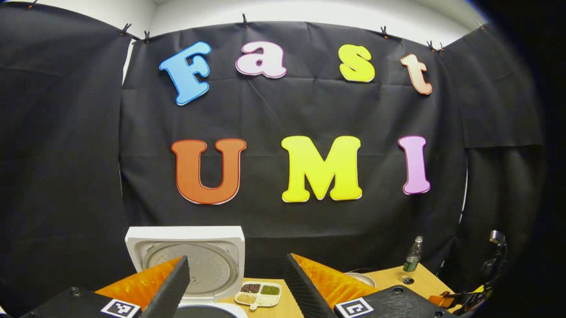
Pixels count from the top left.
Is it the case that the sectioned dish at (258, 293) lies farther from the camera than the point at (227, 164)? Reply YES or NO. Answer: NO
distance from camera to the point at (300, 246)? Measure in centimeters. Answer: Somewhere near 77 centimeters.
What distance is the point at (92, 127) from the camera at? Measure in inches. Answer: Somewhere near 22 inches.
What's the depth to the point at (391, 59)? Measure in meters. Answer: The point at (391, 59) sits about 0.84 meters away.
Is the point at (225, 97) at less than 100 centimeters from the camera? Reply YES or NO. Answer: YES
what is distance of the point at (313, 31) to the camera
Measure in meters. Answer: It's about 0.85 meters away.
